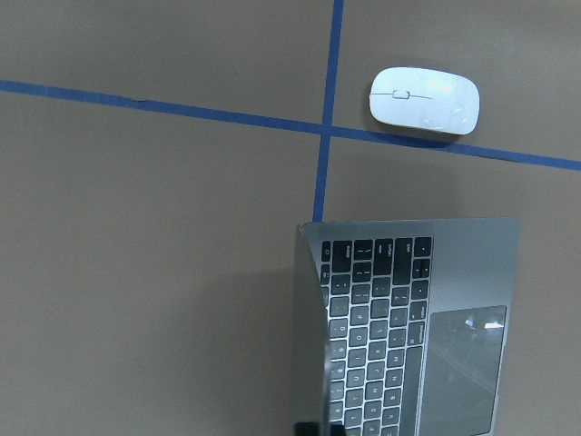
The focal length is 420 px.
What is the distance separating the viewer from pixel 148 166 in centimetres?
39.6

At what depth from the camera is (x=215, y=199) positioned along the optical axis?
404mm

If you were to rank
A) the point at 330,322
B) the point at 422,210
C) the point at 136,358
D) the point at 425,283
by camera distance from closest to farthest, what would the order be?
1. the point at 330,322
2. the point at 425,283
3. the point at 136,358
4. the point at 422,210

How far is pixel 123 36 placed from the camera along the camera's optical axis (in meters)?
0.392

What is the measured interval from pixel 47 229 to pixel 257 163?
7.92 inches

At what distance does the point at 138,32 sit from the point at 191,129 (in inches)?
4.01

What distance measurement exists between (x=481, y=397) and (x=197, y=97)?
0.400 metres

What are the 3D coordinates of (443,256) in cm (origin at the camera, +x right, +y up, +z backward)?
(13.6, -3.3, -37.6)

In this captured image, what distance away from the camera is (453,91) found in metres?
0.409

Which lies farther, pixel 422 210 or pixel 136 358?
pixel 422 210

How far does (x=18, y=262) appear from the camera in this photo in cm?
38.1

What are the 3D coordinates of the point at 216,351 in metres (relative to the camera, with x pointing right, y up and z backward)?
(-0.071, -0.126, -0.404)

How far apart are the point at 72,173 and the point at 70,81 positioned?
84 millimetres

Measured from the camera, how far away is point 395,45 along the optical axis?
42.5 centimetres

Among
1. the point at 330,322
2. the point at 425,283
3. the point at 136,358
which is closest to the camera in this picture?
the point at 330,322

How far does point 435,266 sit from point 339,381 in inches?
5.12

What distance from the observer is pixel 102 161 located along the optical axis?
1.280ft

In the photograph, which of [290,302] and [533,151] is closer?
[290,302]

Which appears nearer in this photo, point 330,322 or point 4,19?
point 330,322

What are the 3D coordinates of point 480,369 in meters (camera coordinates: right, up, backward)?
(0.184, -0.144, -0.406)

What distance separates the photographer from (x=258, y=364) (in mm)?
409

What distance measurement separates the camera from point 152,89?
39.6cm

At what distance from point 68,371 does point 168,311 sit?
104 mm
